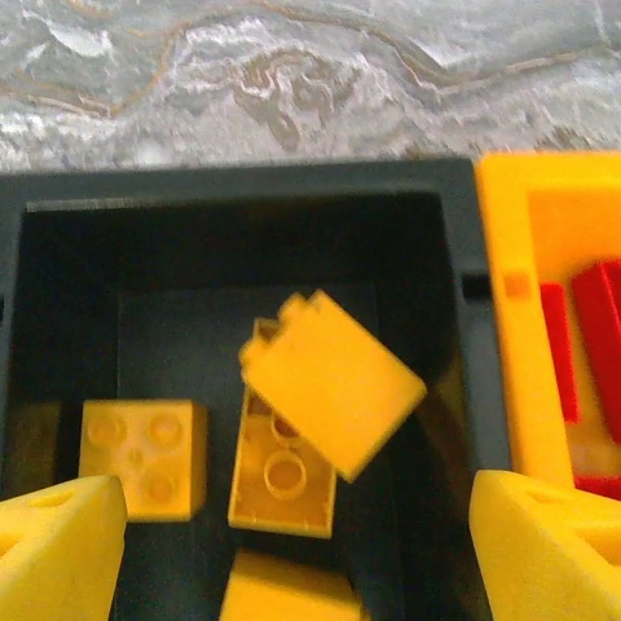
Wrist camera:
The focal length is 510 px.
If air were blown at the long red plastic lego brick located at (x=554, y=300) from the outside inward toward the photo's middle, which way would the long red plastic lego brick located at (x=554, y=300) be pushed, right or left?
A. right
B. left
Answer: B. left
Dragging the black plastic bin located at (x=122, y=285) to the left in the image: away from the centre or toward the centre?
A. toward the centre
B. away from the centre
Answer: B. away from the centre
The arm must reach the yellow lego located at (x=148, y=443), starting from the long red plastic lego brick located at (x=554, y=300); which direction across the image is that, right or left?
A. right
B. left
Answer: B. left
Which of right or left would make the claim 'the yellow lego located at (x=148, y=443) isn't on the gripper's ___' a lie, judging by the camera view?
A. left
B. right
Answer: A. left
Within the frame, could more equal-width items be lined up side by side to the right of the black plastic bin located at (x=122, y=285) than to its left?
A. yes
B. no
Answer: A. yes
